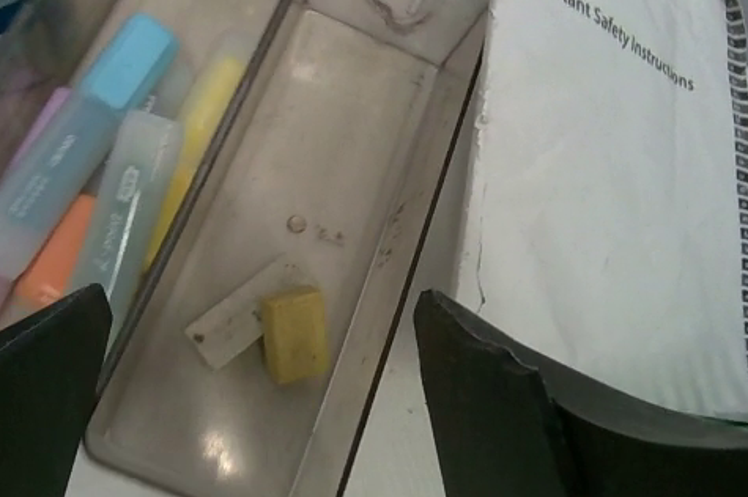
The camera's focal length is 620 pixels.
- State the lateral offset of the small yellow block at (295, 335) with respect to the gripper tips. In cm, please.
- right: 1 cm
- Should the jaws be shifted right to match up with the safety booklet at (618, 164)?
- yes
- How far forward must the end effector still travel before its fingertips come level with the safety booklet at (618, 164) in cm?
- 11 cm
- Given the gripper's current pointing direction, how far ahead of the fingertips is the small yellow block at (295, 335) in cm?
- 4 cm
